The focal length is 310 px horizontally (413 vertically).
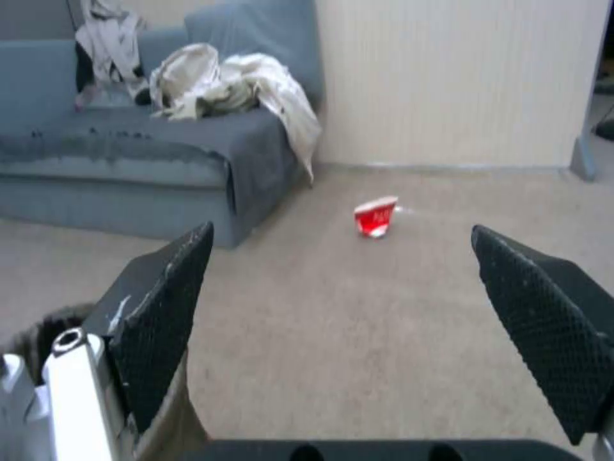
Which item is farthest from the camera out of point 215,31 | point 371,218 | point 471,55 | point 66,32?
point 66,32

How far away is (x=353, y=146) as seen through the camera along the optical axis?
5.154 feet

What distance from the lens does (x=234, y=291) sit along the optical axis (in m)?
0.882

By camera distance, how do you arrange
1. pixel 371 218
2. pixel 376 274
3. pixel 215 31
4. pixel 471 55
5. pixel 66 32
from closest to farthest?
pixel 376 274
pixel 371 218
pixel 471 55
pixel 215 31
pixel 66 32

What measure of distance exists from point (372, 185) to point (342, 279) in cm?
58.9

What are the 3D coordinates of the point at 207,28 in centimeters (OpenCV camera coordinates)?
(-46.5, -73.3, 145.6)

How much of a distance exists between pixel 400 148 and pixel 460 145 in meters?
0.263

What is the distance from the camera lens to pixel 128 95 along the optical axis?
163.9 centimetres

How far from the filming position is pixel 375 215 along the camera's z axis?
101.7cm

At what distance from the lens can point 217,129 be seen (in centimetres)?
105.2

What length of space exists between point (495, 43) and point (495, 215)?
0.582 metres

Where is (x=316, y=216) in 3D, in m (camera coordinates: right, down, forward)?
(0.036, -0.058, 1.189)

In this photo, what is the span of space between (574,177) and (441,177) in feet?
1.644

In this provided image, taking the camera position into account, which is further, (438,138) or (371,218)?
(438,138)

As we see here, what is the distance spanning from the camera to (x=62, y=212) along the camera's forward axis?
130.9cm

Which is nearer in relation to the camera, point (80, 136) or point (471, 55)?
point (80, 136)

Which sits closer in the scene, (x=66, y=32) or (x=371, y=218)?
(x=371, y=218)

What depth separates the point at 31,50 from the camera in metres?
1.482

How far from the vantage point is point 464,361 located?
0.620 m

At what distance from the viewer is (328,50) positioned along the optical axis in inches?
57.60

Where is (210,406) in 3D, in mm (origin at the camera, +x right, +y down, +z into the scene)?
(-184, 244, 599)

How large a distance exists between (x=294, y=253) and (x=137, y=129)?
0.668 meters

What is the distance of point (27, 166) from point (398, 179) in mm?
1538
